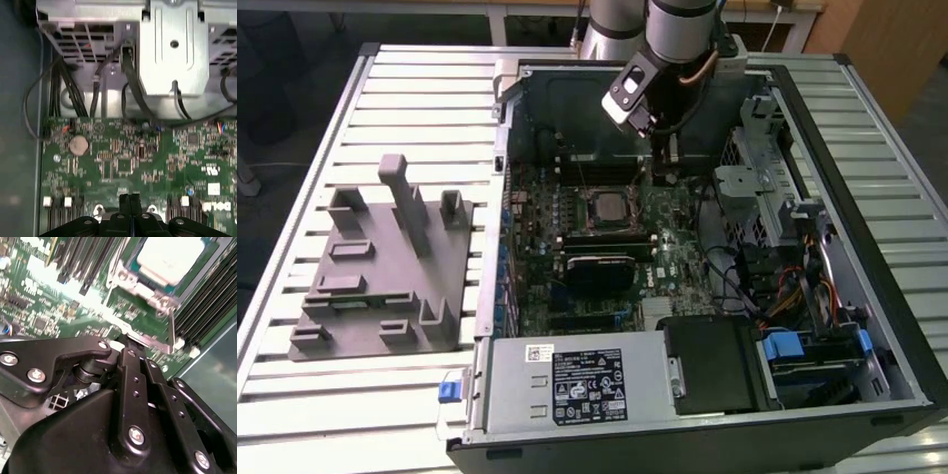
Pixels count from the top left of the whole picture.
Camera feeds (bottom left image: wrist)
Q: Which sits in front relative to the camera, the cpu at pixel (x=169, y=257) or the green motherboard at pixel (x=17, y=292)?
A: The cpu
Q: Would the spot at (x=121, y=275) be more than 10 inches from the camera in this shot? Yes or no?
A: No
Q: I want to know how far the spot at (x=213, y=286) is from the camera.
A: 179 millimeters
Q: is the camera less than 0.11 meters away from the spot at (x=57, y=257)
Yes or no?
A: No
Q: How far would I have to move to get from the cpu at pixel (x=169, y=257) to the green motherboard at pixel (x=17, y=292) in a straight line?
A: 145 millimeters
